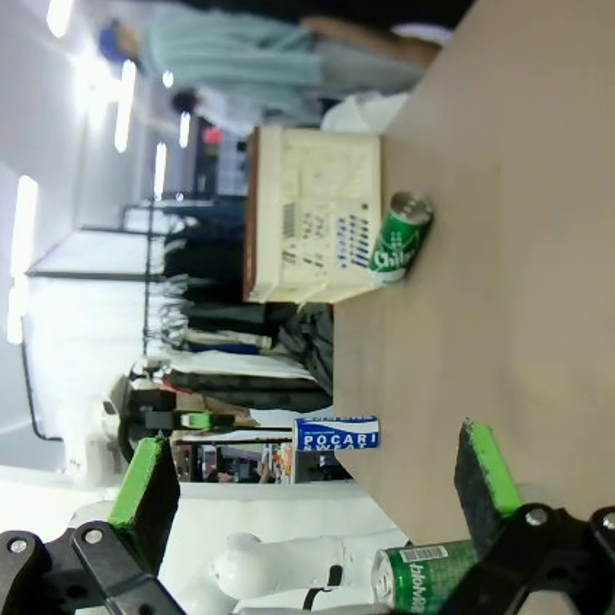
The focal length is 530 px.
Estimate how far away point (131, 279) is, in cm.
233.9
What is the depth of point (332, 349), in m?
1.888
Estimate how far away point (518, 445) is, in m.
0.399
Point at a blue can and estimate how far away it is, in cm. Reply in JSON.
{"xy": [340, 432], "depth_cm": 79.4}
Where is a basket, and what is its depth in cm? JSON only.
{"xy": [317, 186], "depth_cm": 81.1}
